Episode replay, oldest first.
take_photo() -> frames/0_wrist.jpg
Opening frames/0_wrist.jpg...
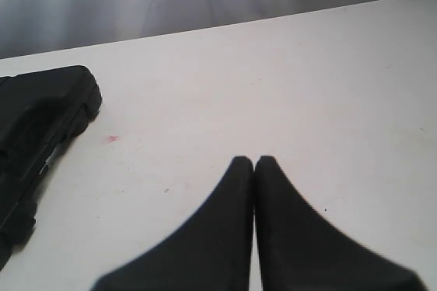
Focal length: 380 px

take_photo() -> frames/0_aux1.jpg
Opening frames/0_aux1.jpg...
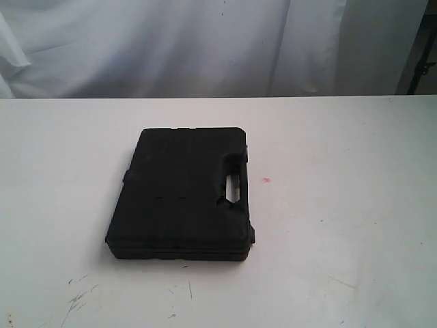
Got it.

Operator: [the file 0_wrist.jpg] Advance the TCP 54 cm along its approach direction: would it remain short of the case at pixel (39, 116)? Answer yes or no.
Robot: no
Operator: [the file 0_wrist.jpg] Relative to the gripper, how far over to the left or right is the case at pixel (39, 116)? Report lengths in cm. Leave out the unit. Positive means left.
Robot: +24.1
